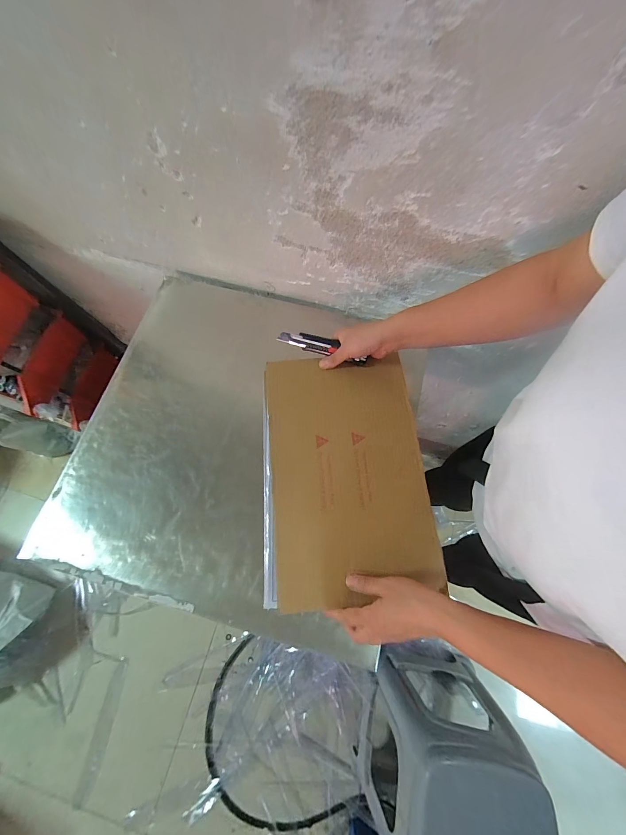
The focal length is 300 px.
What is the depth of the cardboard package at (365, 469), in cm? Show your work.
Edge pixels: (350, 365), (350, 607)
Actual size ≈ 40.6 cm
Size in the image = 607 - 365 = 242 px
Depth = focal length × actual size / size in the image = 300 × 40.6 / 242 = 50.3 cm
